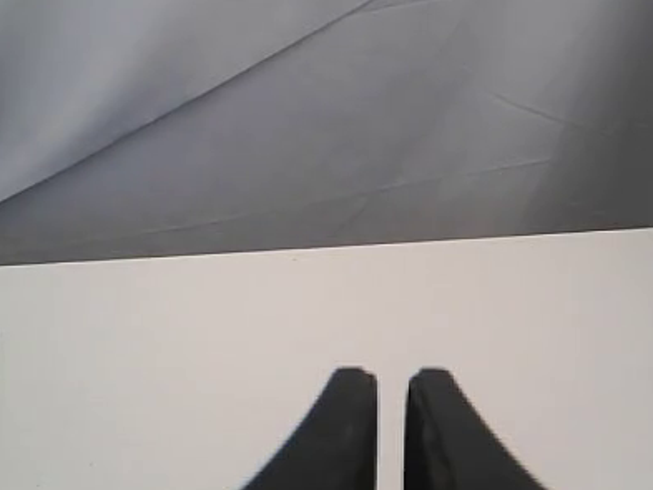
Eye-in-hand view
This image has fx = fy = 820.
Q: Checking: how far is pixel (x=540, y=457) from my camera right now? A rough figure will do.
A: Its depth is about 0.43 meters.
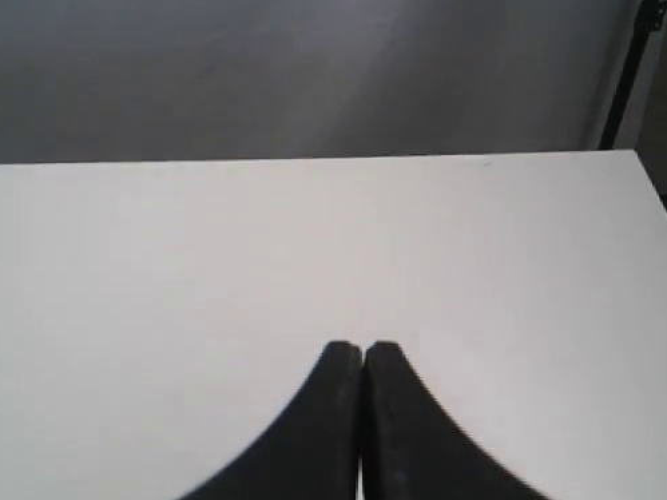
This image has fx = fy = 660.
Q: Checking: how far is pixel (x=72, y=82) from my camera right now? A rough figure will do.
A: Its depth is about 1.06 meters.
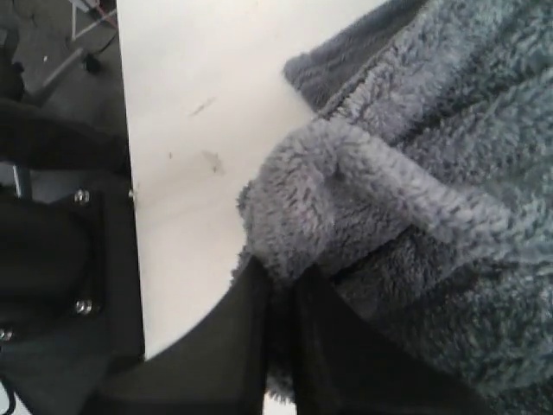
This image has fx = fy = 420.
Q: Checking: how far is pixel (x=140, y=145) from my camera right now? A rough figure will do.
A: Its depth is about 0.30 meters.
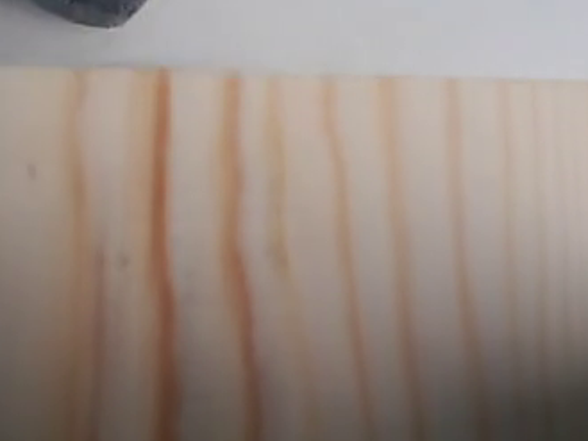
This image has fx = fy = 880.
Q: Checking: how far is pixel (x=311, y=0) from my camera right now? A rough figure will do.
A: Its depth is about 0.30 meters.
